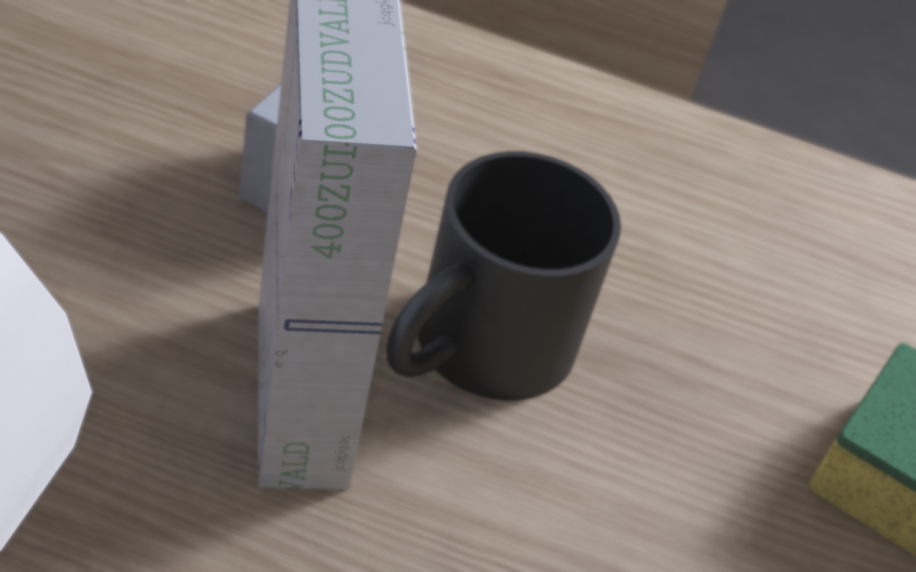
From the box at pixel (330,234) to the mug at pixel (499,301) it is 0.120 m.
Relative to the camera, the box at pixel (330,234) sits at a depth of 0.429 m.
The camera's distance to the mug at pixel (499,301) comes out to 0.533 m.
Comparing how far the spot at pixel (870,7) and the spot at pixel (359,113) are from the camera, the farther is the spot at pixel (870,7).
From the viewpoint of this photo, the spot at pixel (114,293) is 0.578 m away.
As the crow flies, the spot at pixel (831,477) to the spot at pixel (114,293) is 0.302 m.
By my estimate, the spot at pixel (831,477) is 0.556 m from the camera.
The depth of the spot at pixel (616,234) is 0.543 m.
